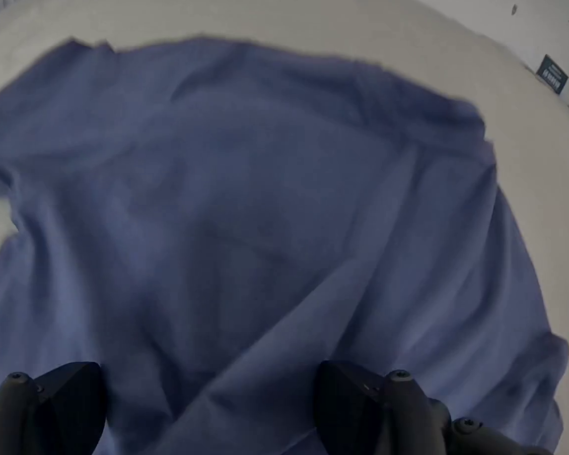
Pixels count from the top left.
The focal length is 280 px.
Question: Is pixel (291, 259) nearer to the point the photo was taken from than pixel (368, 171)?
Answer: Yes

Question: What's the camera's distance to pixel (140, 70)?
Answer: ~7.4 in

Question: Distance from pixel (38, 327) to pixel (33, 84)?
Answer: ~9.1 in

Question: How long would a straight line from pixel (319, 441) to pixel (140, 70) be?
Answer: ~10.8 in

